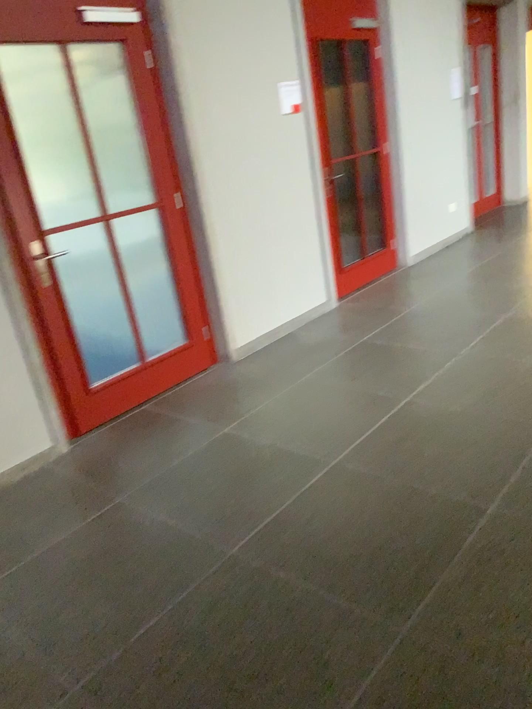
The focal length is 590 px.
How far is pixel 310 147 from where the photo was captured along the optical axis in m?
4.48

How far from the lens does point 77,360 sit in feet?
10.5

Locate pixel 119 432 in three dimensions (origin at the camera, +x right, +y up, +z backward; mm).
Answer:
(-813, -477, -3283)

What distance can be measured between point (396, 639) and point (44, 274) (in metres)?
2.31

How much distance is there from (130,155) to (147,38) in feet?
2.12

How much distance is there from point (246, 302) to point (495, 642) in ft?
9.37

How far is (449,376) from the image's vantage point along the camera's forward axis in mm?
3270

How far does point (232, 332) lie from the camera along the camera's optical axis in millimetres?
4035

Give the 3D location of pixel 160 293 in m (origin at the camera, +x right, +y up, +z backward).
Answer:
(-0.65, 0.33, -3.68)

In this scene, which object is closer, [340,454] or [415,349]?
[340,454]

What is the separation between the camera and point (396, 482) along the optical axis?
2426 millimetres

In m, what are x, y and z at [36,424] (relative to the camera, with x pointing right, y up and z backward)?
(-1.16, -0.39, -2.99)

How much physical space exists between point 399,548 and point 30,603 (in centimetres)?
131

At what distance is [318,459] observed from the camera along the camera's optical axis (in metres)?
2.68

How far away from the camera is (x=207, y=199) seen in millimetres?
3756

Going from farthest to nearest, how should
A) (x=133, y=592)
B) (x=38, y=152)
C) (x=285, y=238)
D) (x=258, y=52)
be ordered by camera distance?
(x=285, y=238)
(x=258, y=52)
(x=38, y=152)
(x=133, y=592)

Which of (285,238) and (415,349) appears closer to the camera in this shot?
(415,349)

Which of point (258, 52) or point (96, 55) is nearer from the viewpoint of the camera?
point (96, 55)

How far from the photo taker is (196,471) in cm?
275

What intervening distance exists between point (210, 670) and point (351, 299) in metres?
3.59

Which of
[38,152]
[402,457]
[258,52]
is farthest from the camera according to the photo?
[258,52]

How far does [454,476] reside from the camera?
94.1 inches

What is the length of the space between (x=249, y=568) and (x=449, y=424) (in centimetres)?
124
